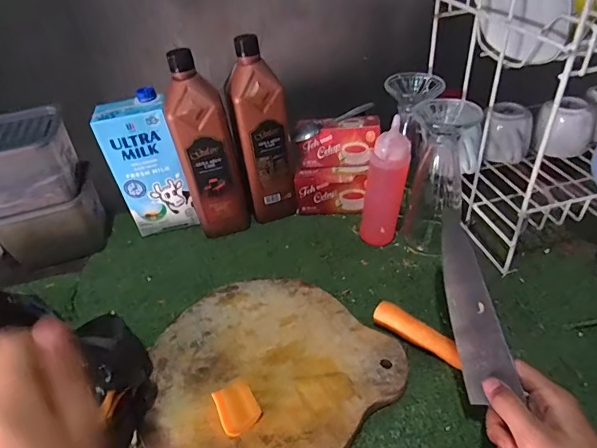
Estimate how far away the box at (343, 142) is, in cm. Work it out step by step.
Edges: (295, 142), (378, 136)
True size ≈ 12.2 cm
Apparent size = √((378 − 295)² + (142 − 136)²) = 83 px
Focal length ≈ 420 px
Depth = focal length × true size ÷ apparent size = 420 × 12.2 ÷ 83 = 61.7 cm
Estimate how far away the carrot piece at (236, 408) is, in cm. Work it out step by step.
Edges: (224, 387), (248, 430)
True size ≈ 4.6 cm
Apparent size = √((248 − 224)² + (430 − 387)²) = 49 px
Depth = focal length × true size ÷ apparent size = 420 × 4.6 ÷ 49 = 39.4 cm
